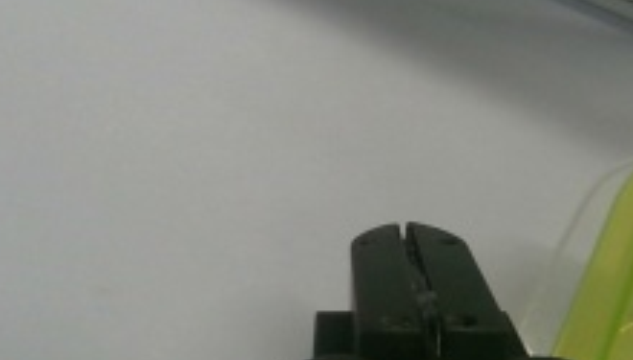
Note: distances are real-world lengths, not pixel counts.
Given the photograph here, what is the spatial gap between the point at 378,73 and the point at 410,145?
0.079ft

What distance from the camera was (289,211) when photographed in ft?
0.522

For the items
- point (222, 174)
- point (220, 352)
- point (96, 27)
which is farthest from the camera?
point (96, 27)

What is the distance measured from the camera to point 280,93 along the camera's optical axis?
176 millimetres

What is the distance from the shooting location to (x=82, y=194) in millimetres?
169

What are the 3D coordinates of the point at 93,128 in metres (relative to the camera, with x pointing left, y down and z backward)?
(0.061, -0.014, -0.178)

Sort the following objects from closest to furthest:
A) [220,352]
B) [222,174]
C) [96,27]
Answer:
[220,352] → [222,174] → [96,27]

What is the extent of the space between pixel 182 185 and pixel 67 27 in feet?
0.221

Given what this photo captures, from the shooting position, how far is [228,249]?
15.7cm

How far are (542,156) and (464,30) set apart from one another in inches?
1.74

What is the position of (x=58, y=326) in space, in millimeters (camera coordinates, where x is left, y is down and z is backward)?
(62, 36, -153)

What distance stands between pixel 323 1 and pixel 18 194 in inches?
3.95

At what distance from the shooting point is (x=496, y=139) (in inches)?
6.37

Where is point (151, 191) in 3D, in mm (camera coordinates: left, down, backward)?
(43, 3, -166)

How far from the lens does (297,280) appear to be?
15.0 cm

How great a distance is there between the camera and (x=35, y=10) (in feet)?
0.655

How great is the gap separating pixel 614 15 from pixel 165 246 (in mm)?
136

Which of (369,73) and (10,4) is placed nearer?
(369,73)

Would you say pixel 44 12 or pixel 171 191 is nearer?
pixel 171 191

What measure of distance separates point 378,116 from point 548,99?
4.5 centimetres

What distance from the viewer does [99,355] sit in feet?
0.486

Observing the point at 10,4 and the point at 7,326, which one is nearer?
the point at 7,326

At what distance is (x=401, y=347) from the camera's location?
0.076 m
